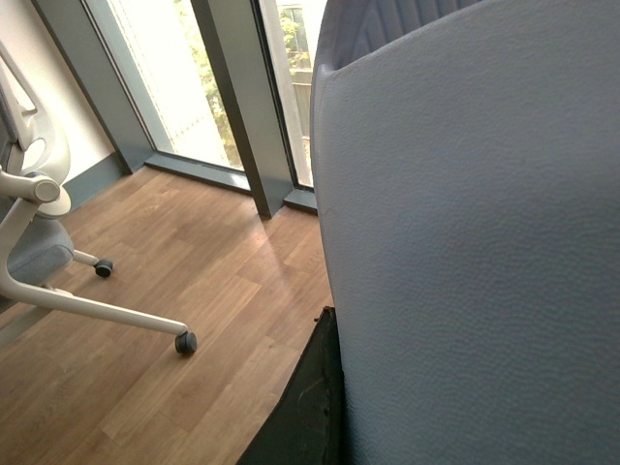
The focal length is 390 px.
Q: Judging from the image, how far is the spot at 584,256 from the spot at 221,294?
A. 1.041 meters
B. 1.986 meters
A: A
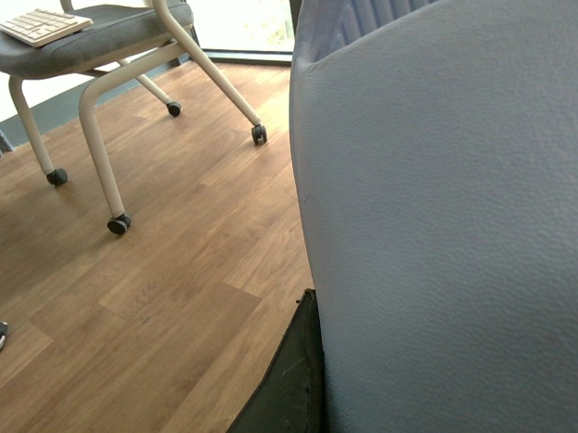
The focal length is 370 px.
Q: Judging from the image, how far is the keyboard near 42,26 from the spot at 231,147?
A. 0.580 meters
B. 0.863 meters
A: A
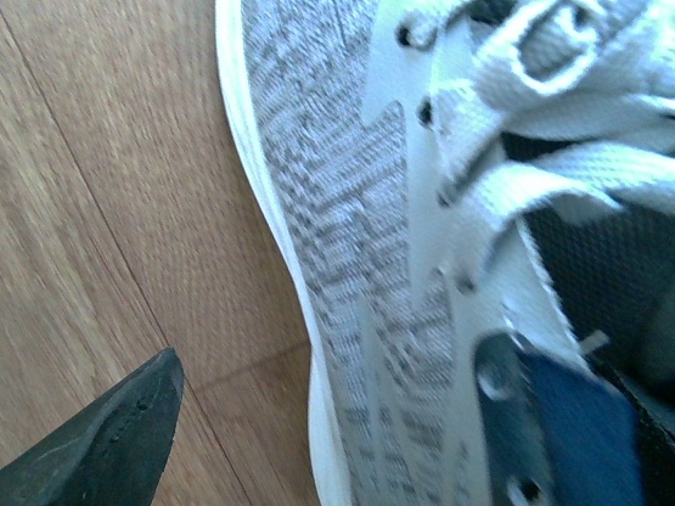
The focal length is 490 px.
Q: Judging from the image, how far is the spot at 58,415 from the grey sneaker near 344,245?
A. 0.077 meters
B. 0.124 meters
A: B
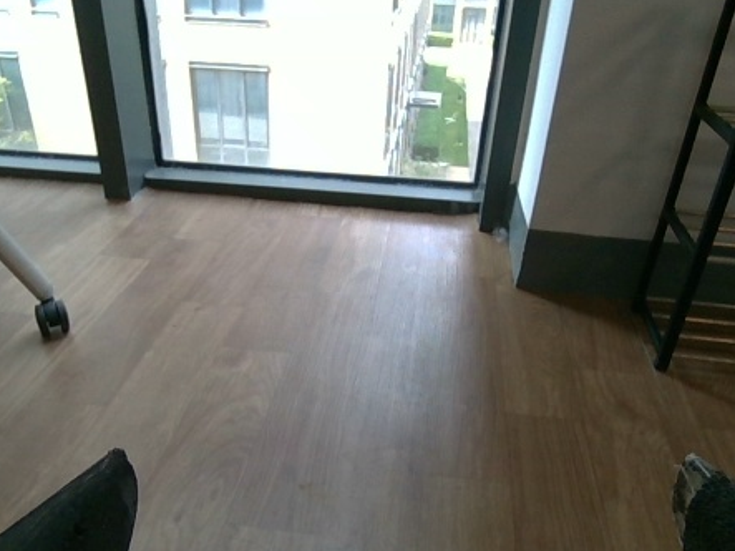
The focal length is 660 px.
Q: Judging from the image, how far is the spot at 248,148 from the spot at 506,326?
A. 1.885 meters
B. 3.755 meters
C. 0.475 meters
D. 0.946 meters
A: D
